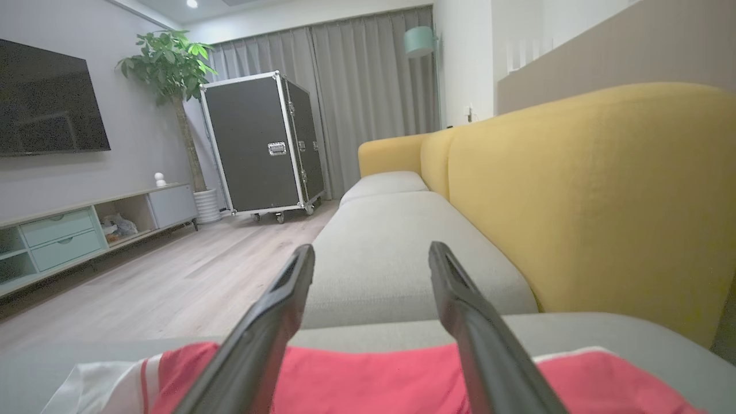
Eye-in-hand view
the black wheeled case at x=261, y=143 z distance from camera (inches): 97
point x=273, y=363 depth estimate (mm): 71
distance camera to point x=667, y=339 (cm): 33
